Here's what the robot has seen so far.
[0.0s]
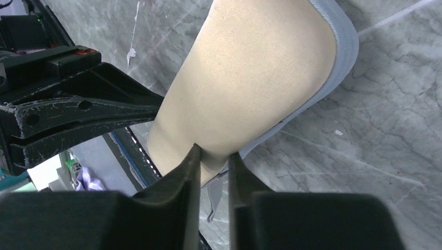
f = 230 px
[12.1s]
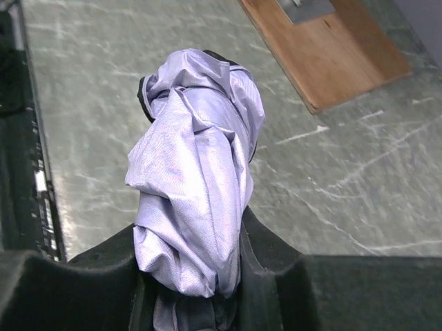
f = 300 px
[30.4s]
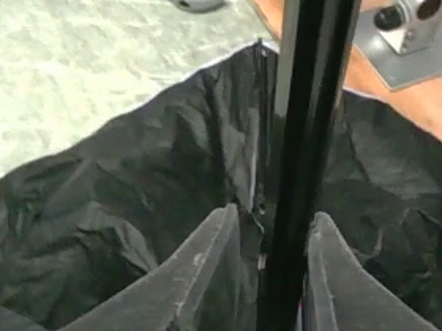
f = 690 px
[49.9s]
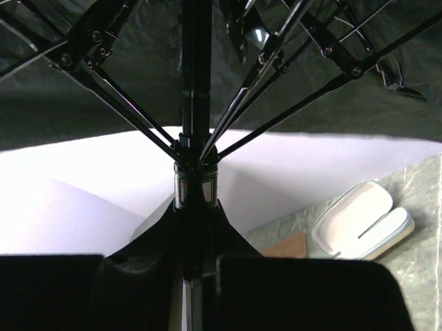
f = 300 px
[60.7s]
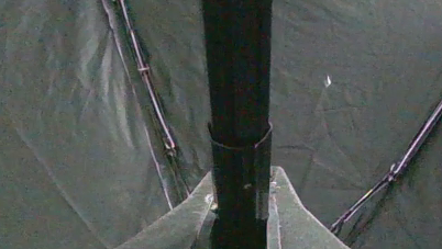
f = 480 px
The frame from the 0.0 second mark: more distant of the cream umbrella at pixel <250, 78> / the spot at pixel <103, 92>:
The spot at pixel <103, 92>
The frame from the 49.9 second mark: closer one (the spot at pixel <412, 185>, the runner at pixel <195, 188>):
The runner at pixel <195, 188>
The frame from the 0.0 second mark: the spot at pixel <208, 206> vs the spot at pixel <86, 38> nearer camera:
The spot at pixel <208, 206>
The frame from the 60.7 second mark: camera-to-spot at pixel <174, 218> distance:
103 millimeters
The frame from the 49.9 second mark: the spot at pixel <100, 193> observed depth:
983 millimeters
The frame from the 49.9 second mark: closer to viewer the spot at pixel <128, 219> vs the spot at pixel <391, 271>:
The spot at pixel <391, 271>
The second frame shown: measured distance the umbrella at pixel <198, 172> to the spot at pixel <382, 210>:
453 millimeters
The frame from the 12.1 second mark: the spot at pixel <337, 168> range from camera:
475 millimeters
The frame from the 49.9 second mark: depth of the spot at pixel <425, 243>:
507 millimeters
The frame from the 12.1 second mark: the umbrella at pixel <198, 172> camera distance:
89 millimeters
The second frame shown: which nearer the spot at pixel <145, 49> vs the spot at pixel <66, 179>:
The spot at pixel <66, 179>
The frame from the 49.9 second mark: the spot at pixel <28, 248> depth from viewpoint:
829 millimeters
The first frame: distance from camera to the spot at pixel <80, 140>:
177 millimeters
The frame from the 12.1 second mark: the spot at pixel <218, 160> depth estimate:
102 millimeters
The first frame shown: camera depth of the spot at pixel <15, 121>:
133 millimeters
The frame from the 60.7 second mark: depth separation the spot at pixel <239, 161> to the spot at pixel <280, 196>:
33 millimeters
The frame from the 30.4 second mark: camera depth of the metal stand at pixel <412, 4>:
577 millimeters
